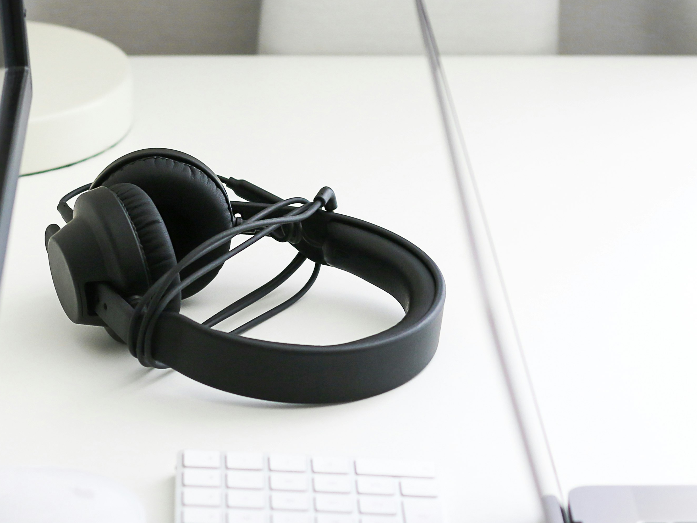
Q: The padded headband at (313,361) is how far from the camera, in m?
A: It's 0.67 m away.
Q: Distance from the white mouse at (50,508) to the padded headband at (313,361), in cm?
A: approx 14 cm
